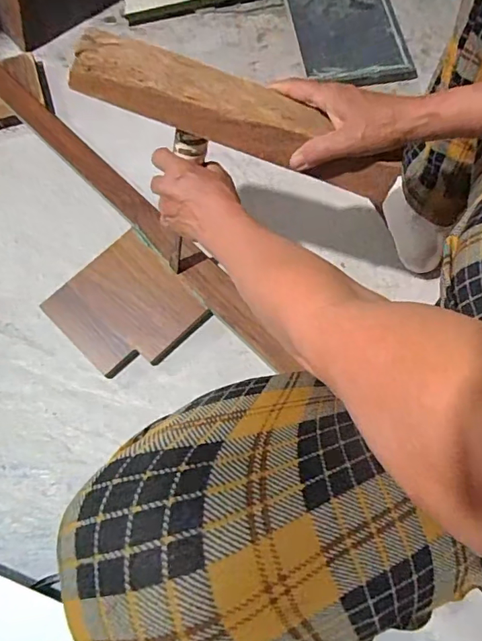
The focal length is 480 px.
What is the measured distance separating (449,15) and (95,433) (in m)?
0.90

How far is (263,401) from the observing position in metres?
0.25

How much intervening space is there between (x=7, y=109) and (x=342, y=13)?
57.6 cm

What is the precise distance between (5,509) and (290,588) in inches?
19.81

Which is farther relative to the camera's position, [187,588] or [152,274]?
[152,274]

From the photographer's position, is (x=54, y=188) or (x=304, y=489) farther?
(x=54, y=188)

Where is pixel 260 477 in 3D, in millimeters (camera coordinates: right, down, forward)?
(8, 65, 196)

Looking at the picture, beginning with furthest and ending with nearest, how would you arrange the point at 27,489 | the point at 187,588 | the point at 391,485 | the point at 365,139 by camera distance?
1. the point at 27,489
2. the point at 365,139
3. the point at 391,485
4. the point at 187,588

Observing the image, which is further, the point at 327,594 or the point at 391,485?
the point at 391,485

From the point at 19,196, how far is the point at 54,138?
102mm

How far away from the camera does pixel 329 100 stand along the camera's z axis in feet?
1.42

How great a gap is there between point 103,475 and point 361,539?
111 millimetres

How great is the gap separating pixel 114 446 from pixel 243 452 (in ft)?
1.43

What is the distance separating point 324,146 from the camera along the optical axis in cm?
42.6

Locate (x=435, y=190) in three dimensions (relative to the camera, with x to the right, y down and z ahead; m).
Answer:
(0.230, -0.153, 0.567)

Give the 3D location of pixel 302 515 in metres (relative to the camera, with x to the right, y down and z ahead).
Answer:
(0.025, 0.078, 0.190)

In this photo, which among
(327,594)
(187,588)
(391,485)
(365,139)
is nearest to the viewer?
(187,588)

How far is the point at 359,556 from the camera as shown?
0.20 metres

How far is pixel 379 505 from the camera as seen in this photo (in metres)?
0.21

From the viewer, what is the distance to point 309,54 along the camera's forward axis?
0.81m

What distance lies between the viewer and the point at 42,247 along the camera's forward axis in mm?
692

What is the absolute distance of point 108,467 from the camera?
20.3 centimetres

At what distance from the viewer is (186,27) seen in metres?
0.84
